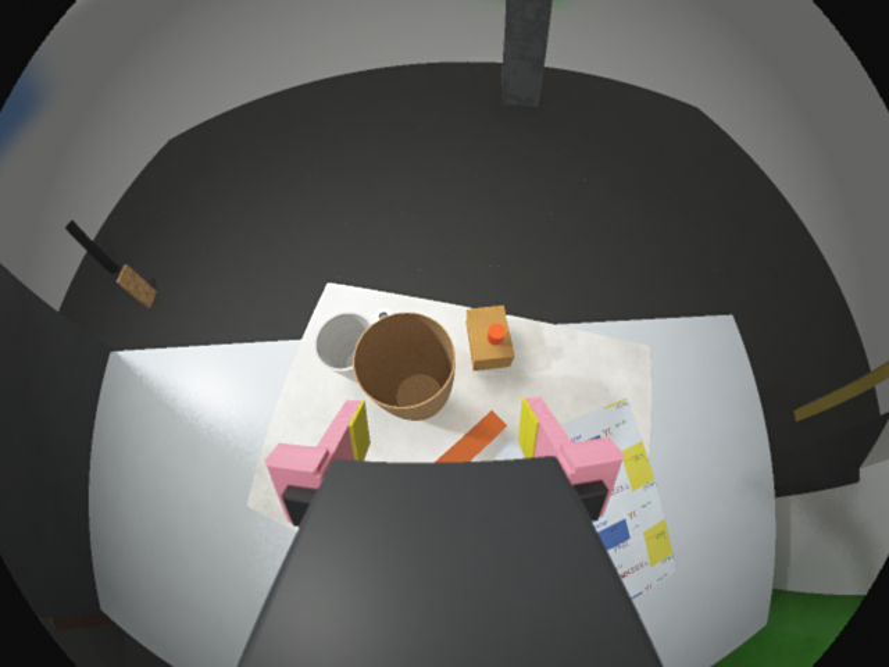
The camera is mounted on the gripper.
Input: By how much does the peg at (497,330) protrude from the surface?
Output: 21 millimeters
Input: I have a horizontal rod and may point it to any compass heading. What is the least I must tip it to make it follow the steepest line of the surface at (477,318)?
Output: 1 degree
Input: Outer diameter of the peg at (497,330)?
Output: 22 millimeters
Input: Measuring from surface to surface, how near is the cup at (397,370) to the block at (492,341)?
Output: 41 millimeters
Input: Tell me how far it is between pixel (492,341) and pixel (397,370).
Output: 126 millimeters
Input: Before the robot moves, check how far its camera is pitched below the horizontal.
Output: 64 degrees
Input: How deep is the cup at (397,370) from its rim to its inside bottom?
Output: 139 millimeters
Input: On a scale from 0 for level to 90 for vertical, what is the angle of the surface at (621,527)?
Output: 0 degrees
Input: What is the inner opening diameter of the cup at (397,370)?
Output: 93 millimeters
